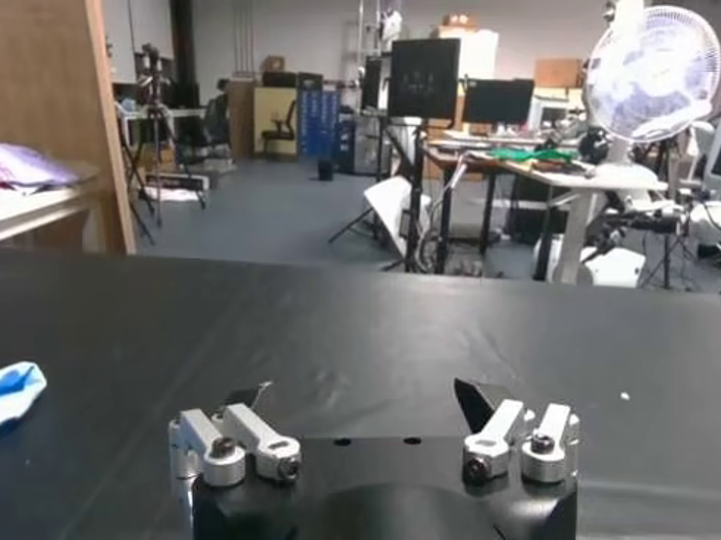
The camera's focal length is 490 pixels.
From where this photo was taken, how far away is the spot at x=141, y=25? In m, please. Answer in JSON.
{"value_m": 6.099}
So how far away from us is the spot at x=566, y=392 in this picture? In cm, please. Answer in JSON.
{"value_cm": 39.3}
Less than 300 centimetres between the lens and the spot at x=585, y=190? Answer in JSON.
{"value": true}
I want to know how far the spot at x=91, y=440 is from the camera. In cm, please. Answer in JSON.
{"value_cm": 30.7}
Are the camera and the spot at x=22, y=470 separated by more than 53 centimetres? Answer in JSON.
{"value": false}
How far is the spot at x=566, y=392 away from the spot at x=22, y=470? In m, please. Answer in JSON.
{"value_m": 0.383}
